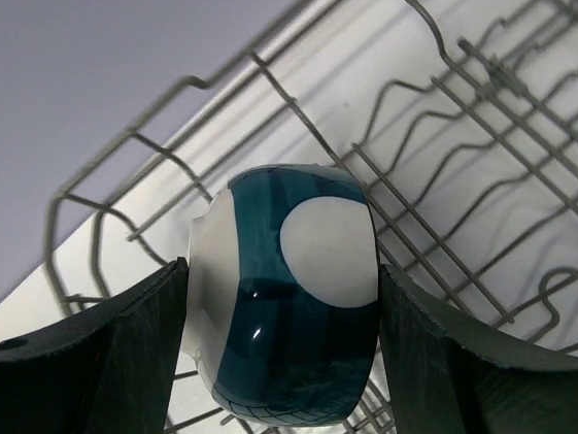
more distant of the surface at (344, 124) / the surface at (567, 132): the surface at (344, 124)
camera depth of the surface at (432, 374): 86 mm
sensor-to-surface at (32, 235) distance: 346 mm
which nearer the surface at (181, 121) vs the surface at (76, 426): the surface at (76, 426)
